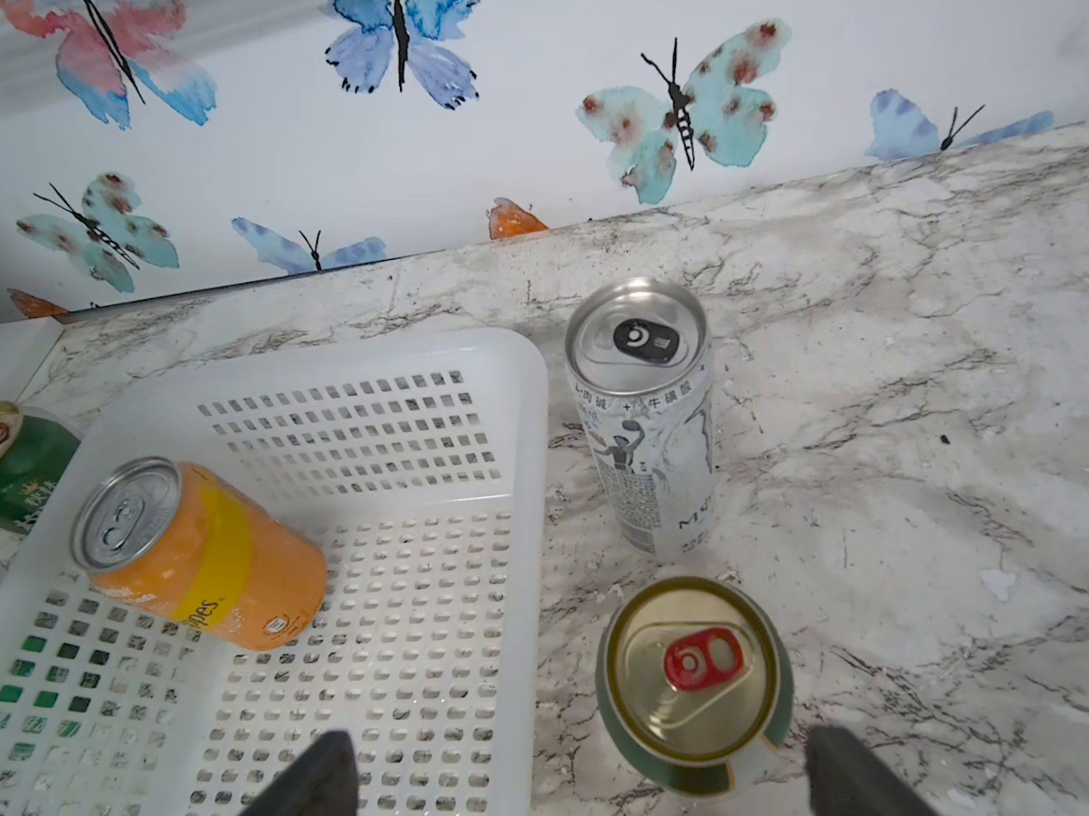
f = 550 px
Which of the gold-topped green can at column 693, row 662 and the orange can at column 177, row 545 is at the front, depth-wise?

I'd say the gold-topped green can.

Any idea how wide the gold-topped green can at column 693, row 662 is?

About 2.4 inches, judging by the image.

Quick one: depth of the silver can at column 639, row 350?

About 8.0 inches.

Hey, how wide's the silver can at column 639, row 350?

It's about 1.9 inches across.

